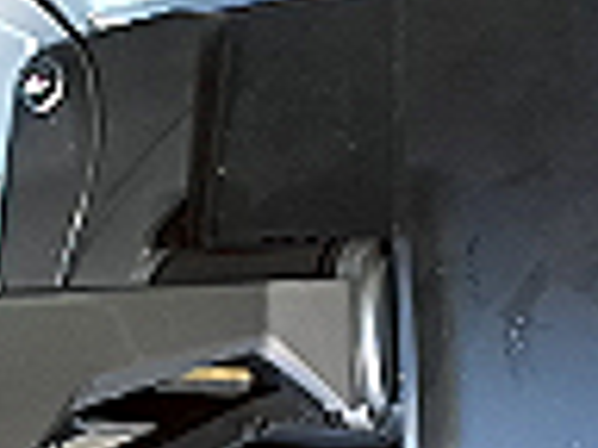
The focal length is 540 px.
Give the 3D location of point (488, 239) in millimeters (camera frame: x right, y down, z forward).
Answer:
(138, 11, 390)

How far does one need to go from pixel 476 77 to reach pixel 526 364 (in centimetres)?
21.6

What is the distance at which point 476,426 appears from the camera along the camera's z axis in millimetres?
369

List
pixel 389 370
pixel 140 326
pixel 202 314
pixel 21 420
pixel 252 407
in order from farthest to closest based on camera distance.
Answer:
pixel 389 370 → pixel 252 407 → pixel 202 314 → pixel 140 326 → pixel 21 420

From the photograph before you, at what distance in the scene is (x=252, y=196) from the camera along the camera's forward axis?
0.497m

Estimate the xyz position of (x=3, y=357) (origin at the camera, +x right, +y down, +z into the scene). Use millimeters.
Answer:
(-70, 32, 130)

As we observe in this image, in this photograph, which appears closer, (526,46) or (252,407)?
(252,407)

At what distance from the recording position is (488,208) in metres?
0.394

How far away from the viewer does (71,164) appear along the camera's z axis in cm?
54.8

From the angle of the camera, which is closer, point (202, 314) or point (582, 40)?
point (202, 314)

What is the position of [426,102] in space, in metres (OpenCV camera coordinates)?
(0.101, -0.096, 0.428)

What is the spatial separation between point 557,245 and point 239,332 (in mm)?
251

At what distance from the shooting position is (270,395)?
27.0 centimetres

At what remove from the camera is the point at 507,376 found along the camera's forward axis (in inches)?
14.49

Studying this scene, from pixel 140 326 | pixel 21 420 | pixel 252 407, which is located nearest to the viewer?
pixel 21 420

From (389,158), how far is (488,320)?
158 mm

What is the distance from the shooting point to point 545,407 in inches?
14.03

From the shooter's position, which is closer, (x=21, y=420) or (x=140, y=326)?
(x=21, y=420)

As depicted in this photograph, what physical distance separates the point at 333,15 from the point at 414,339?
1.063 ft

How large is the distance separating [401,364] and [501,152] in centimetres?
17.2

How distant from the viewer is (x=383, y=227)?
445 millimetres

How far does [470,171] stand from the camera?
40.5 centimetres

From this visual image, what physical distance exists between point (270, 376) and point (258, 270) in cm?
9.7
